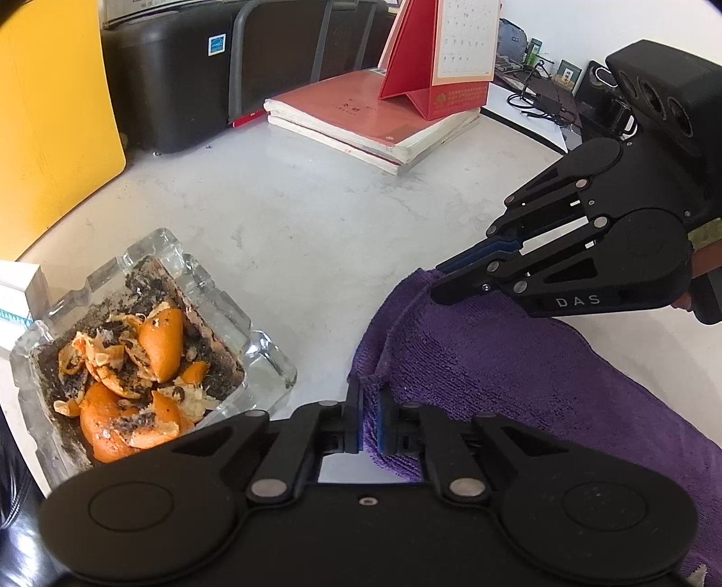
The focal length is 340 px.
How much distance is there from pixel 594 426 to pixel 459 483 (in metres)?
0.159

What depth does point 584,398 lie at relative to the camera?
16.9cm

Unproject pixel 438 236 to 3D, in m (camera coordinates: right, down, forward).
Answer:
(0.055, -0.058, 0.261)

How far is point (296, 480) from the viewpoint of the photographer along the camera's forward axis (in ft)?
0.203

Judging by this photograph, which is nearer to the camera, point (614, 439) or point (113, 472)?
point (113, 472)

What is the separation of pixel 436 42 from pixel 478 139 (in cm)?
16.5

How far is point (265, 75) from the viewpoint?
0.949 feet

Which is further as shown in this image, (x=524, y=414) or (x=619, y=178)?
(x=524, y=414)

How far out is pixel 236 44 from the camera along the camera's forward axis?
0.227 metres

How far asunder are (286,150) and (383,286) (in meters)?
0.195

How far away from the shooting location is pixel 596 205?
131 millimetres

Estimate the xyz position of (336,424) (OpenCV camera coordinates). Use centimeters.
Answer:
(-1.0, 3.6, 9.9)

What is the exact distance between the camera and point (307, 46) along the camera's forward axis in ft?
0.999

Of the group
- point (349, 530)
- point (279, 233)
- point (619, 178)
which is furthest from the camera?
point (279, 233)

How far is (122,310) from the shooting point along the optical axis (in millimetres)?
163

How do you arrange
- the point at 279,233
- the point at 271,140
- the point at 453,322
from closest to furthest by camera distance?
the point at 453,322, the point at 279,233, the point at 271,140

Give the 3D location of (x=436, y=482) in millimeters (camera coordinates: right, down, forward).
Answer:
(14, 36, 62)

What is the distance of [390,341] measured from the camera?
0.177 metres

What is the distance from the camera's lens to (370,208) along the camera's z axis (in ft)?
0.882

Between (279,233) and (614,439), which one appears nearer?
(614,439)

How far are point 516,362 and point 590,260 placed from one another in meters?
0.081

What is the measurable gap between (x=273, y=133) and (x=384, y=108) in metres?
0.130

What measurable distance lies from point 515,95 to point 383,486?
0.859m
